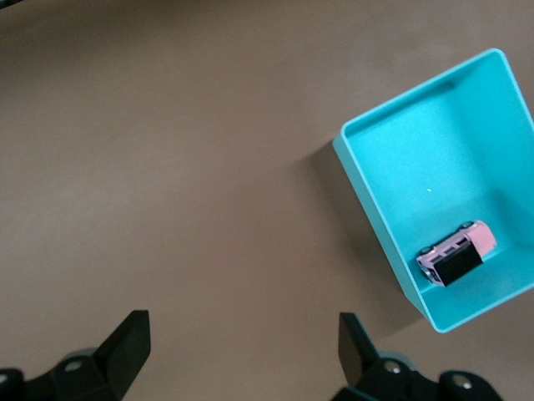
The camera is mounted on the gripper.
- the pink jeep toy distance along gripper axis: 324 millimetres
- the pink jeep toy L-R distance from jaws: Right: 293 millimetres
